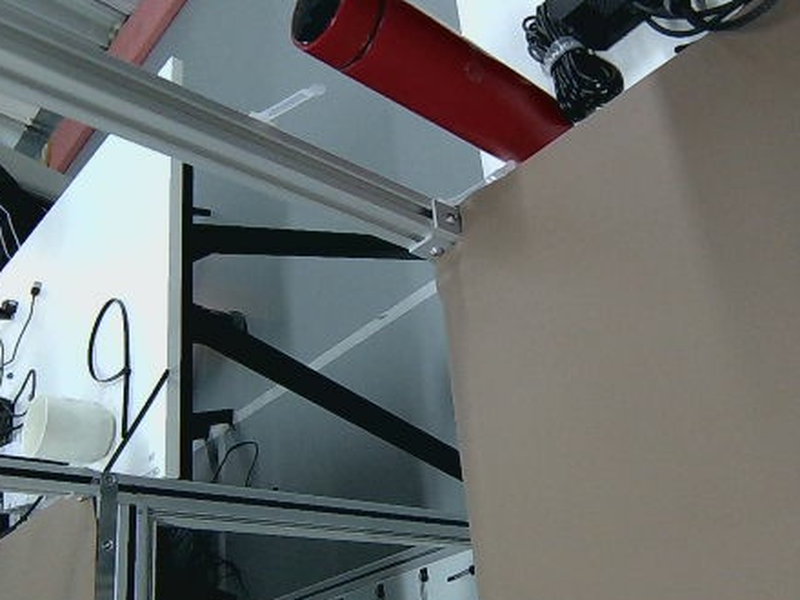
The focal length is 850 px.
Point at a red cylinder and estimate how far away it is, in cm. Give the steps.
Position in the image: (430, 57)
Opposite edges: (403, 107), (453, 30)
Size in pixels = √((453 - 403)² + (107 - 30)²) = 92 px
Physical size ≈ 6.5 cm
Distance from the camera = focal length × physical size / size in pixels = 850 × 6.5 / 92 = 60.1 cm
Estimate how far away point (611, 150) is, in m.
0.60
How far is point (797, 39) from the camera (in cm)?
50.5
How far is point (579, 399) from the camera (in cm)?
59.2
